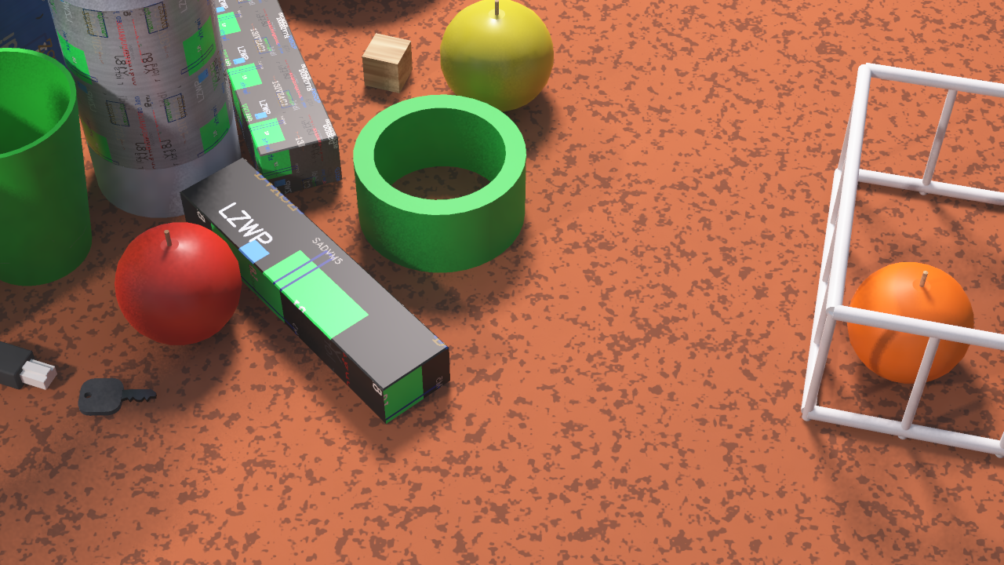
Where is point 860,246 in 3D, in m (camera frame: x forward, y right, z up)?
(0.904, 0.210, 0.021)

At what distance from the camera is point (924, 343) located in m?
0.80

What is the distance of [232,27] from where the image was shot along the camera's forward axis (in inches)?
38.47

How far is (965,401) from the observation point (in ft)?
2.72

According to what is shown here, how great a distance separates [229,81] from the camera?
953mm

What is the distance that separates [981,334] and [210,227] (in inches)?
16.65

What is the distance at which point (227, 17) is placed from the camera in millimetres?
983

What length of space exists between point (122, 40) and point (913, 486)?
0.47 meters

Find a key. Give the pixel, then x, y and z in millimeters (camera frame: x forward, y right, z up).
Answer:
[108,396], at (826, -210, -61)

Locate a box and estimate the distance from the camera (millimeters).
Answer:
(320,291), 840 millimeters

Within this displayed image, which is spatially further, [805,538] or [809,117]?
[809,117]

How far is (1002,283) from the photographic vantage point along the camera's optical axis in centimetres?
88.5

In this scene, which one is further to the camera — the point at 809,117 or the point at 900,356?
the point at 809,117

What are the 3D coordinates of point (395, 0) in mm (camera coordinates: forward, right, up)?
(1054, -72, 192)

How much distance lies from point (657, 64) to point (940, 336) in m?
0.33

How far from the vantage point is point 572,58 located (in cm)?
101.4

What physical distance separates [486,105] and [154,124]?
19.2 cm

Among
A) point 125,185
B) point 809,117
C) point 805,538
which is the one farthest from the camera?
point 809,117

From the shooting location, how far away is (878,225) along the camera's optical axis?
91.5 cm
